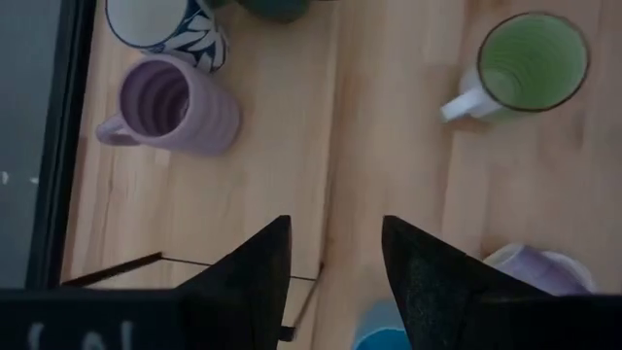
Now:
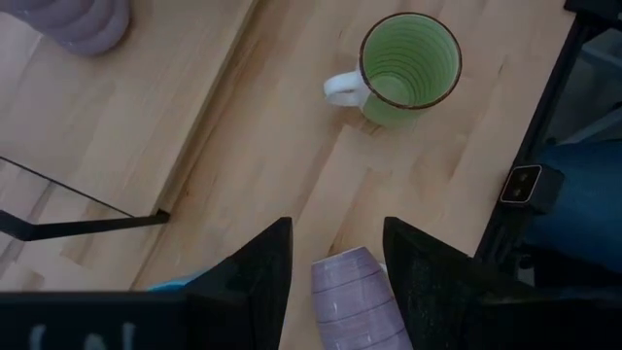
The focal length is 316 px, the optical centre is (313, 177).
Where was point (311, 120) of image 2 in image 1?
[420, 137]
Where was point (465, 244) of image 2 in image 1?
[616, 205]
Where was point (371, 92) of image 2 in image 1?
[501, 107]
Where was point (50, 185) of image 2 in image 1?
hidden
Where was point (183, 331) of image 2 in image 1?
on the gripper
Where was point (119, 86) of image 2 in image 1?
[249, 170]
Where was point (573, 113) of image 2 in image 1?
out of view
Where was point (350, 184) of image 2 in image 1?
[478, 184]
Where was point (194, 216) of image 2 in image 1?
[345, 258]
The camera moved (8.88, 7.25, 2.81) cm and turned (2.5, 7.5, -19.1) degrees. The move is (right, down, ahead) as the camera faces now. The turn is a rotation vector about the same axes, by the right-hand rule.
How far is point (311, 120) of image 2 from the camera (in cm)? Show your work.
Match in image 1: (420, 137)
Lens distortion: small
With the camera's turn undone = (420, 137) rotated by (-2.5, -7.5, 19.1) degrees = (381, 181)
Disparity in x = 381 - 311 = 70 px
Pixels from centre = 381 - 313 = 68 px
Depth = (focal length × move right - pixels from centre × move ahead) / disparity = (316 × 8.88 - 68 × 2.81) / 70 = (2806.08 - 191.08) / 70 = 2615 / 70 = 37.4 cm
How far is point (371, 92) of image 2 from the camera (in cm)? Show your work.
Match in image 1: (501, 107)
Lens distortion: small
With the camera's turn undone = (501, 107) rotated by (-2.5, -7.5, 19.1) degrees = (458, 179)
Disparity in x = 458 - 371 = 87 px
Pixels from centre = 458 - 313 = 145 px
Depth = (focal length × move right - pixels from centre × move ahead) / disparity = (316 × 8.88 - 145 × 2.81) / 87 = (2806.08 - 407.45) / 87 = 2398.63 / 87 = 27.6 cm
